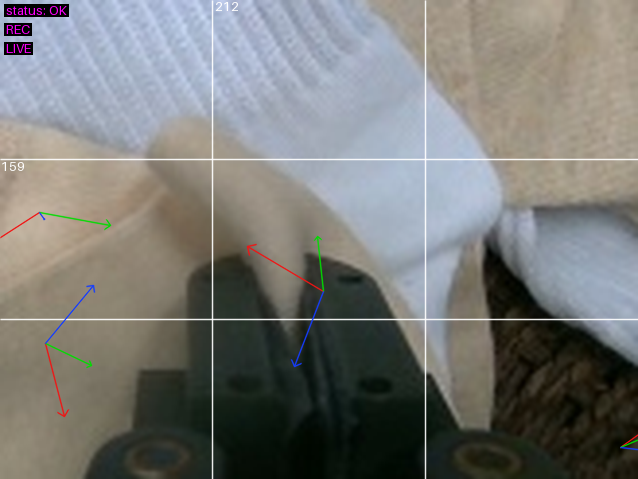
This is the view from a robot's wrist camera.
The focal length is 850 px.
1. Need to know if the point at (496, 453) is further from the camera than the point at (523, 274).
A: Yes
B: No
B
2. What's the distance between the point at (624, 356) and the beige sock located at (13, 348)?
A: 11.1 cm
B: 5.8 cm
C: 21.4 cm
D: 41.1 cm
A
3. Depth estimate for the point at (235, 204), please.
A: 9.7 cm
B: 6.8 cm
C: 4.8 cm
A
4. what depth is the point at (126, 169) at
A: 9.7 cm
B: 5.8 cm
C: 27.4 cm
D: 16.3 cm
A
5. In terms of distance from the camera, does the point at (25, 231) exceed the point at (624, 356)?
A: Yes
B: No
B
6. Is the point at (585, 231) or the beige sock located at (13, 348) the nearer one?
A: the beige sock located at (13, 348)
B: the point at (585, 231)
A
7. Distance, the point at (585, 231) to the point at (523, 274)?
1.3 cm
